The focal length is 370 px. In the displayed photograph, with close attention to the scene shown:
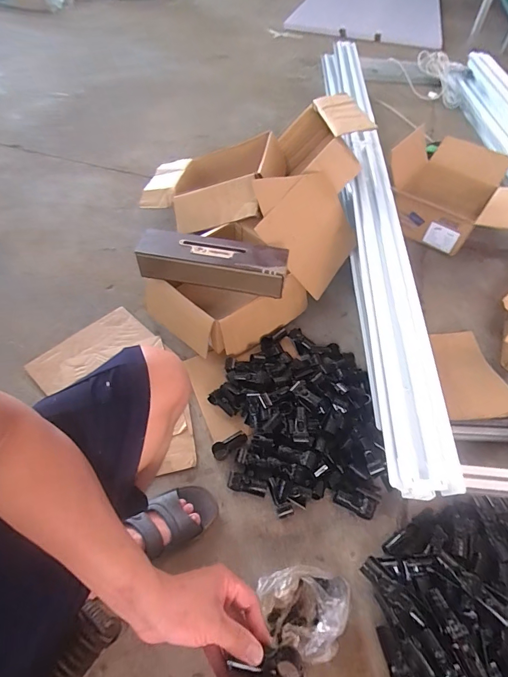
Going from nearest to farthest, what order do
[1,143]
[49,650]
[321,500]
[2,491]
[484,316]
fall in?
[2,491]
[49,650]
[321,500]
[484,316]
[1,143]

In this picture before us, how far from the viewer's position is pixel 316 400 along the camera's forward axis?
828 millimetres

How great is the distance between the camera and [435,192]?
149.1 centimetres

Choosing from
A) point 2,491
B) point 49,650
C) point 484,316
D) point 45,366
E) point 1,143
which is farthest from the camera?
point 1,143

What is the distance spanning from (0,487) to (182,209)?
109.1 cm

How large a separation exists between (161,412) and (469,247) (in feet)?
4.262

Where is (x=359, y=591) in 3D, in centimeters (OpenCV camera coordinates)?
(19.5, 46.5, 67.9)

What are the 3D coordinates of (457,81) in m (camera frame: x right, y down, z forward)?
(1.201, -1.514, 2.176)

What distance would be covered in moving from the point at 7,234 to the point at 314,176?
1.244 m

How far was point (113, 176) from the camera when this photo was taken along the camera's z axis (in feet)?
5.586

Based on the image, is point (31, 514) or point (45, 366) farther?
point (45, 366)

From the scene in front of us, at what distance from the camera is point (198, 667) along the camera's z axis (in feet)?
2.027

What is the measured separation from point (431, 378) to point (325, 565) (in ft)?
1.403

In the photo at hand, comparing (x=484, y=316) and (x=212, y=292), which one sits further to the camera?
(x=484, y=316)

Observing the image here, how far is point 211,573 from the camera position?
415 mm

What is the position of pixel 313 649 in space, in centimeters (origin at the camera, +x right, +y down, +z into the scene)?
(9.7, 51.1, 60.5)

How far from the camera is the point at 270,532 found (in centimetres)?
74.5

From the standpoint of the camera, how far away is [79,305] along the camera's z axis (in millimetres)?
1168

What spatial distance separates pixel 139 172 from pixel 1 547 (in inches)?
65.00

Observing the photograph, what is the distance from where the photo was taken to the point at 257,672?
38.2 centimetres

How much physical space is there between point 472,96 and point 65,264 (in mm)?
2353

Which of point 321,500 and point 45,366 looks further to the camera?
point 45,366

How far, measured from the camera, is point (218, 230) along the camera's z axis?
1140 millimetres
